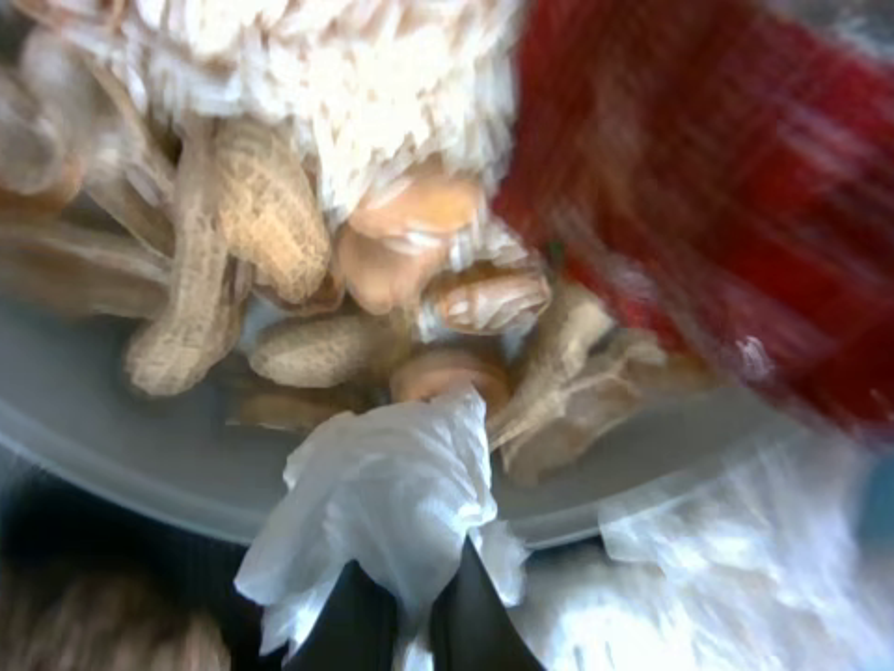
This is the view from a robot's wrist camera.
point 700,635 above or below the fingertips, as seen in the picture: below
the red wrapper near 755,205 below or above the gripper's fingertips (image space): above
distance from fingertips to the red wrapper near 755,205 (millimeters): 68
